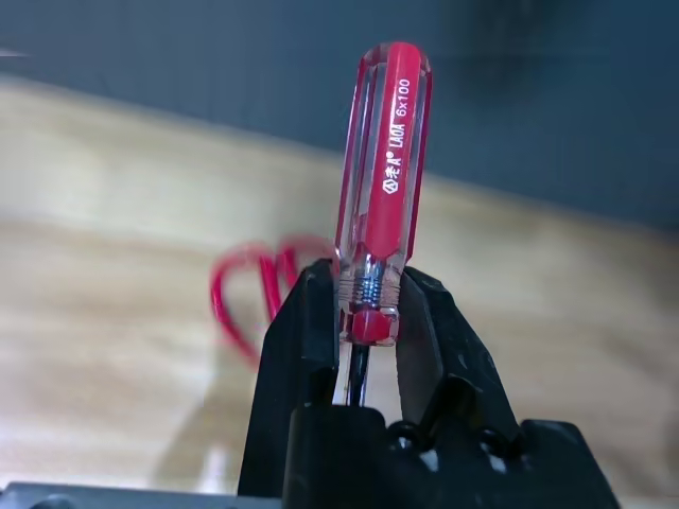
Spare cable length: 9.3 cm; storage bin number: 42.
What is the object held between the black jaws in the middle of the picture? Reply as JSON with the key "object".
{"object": "screwdriver"}
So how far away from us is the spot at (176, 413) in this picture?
23.2 centimeters
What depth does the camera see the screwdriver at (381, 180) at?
10.2 centimeters
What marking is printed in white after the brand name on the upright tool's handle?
6x100
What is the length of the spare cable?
The spare cable is 9.3 cm long.
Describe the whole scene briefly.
A black gripper holds a screwdriver with a clear and red handle upright between its jaws. Behind it, a blurry item with red loops rests on a pale wood-look surface. A dark blue-grey area fills the top of the picture.
